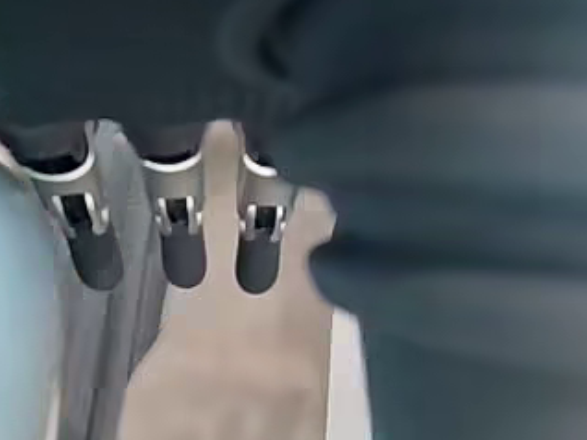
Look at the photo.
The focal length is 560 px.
(1) Does the point at (329, 174) sit beyond the 3 centimetres mark from the camera? Yes or no?
Solution: yes
(2) I'm trying to figure out if the point at (13, 182) or the point at (381, 280) is closer to the camera. Which?
Solution: the point at (381, 280)
(3) Does the point at (403, 146) appear closer to the camera than the point at (179, 248) in this picture? Yes or no?
Solution: yes
